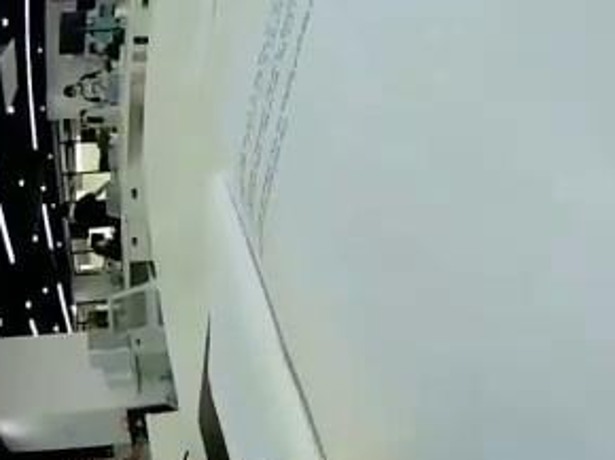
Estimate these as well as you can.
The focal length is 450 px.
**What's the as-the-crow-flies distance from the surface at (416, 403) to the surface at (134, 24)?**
232.6 cm.

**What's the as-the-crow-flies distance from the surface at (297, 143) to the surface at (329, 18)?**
3.5 cm.

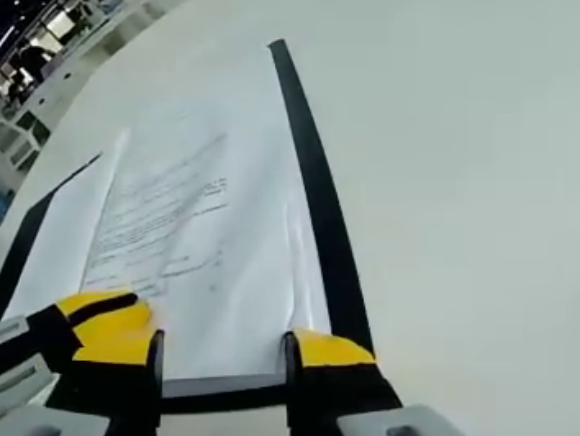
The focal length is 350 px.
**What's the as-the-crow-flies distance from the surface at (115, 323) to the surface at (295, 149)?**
14.7 cm.

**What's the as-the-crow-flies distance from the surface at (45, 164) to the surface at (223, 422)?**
67.9 cm.

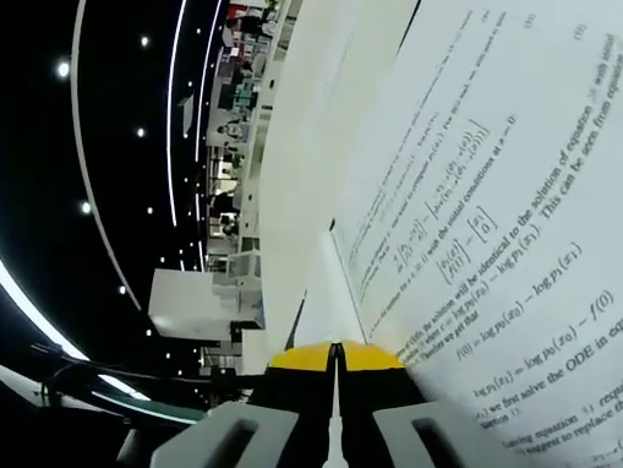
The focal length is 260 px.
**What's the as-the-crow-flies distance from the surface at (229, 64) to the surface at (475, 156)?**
520.1 cm.

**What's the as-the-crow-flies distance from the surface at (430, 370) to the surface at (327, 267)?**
10.2 cm.

